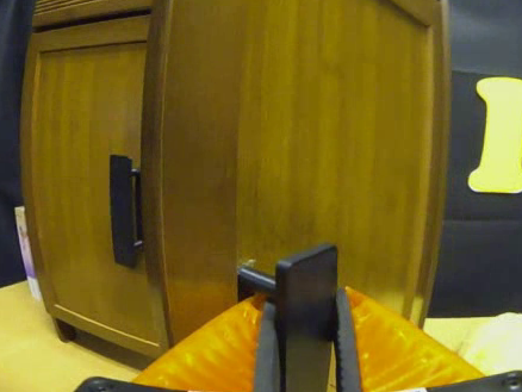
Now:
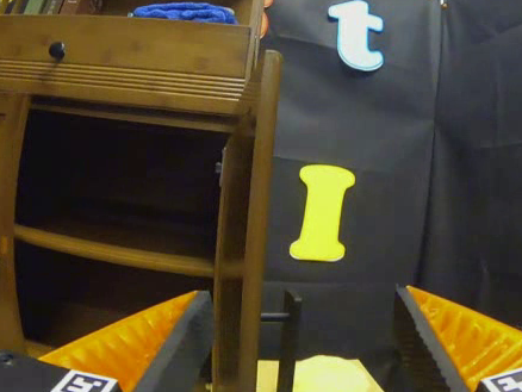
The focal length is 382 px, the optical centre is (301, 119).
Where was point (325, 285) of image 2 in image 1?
[509, 223]
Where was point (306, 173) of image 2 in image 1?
[484, 87]
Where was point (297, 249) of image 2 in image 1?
[477, 179]
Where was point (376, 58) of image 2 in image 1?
out of view
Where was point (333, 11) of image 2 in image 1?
out of view
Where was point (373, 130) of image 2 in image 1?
out of view
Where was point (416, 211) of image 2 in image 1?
out of view
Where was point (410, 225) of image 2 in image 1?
out of view
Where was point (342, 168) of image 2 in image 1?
out of view
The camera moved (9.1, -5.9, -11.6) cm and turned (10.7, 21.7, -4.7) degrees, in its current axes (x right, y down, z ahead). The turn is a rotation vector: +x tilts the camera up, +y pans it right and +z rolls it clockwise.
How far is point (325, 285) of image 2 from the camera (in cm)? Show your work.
Same point in image 1: (509, 223)
Lens distortion: too large to triangulate
Depth by eye ≈ 105.4 cm
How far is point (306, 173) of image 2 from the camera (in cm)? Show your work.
Same point in image 1: (484, 87)
Lens distortion: too large to triangulate
Depth by eye ≈ 109.4 cm
